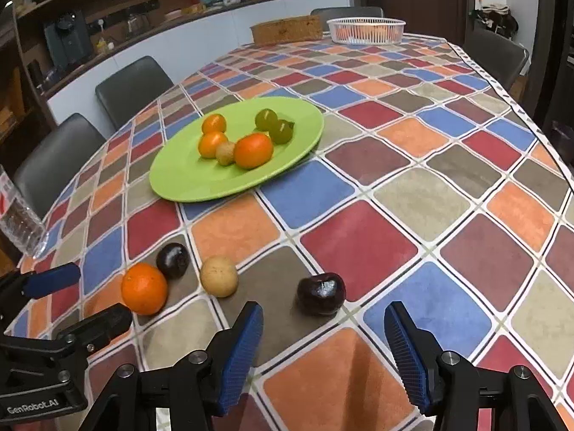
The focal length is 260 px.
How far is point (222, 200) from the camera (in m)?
0.236
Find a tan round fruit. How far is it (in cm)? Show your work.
Position in the image: (219, 282)
Opposite edges: (214, 256), (224, 298)
Size in pixels = √((224 - 214)² + (298 - 256)²) = 43 px
Actual size ≈ 2.9 cm
Distance from the camera = focal length · actual size / size in pixels = 260 · 2.9 / 43 = 17.5 cm
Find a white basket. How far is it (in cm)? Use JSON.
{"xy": [365, 30], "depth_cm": 59.1}
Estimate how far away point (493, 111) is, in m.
0.324
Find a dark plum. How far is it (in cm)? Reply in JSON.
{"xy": [173, 260], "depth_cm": 17.7}
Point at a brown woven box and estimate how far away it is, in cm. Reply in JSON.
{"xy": [287, 30], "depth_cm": 72.2}
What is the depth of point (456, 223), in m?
0.195
